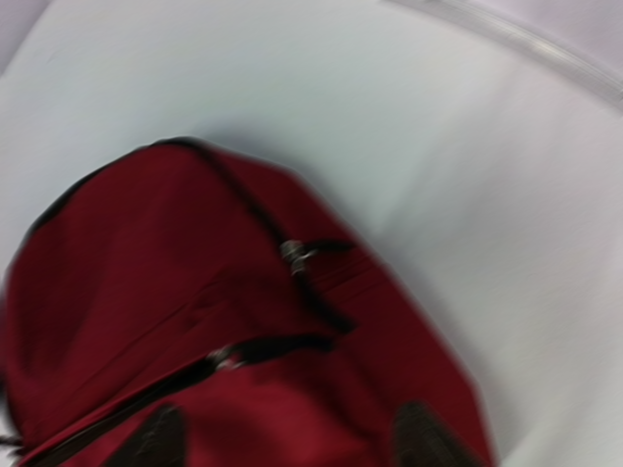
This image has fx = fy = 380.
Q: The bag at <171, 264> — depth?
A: Roughly 201 mm.
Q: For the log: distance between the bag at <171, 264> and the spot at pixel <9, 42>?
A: About 636 mm.
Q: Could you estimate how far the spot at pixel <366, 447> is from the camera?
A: Maybe 151 mm.
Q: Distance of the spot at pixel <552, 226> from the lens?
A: Somewhere near 233 mm.
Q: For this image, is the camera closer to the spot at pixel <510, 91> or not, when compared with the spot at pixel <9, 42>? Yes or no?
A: yes
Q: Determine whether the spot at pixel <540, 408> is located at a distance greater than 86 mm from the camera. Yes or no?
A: yes
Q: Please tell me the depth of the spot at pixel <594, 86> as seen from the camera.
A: About 238 mm from the camera.
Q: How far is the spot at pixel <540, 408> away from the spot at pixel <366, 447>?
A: 155 mm or so.
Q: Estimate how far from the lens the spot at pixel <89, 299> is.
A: 222 mm, roughly.
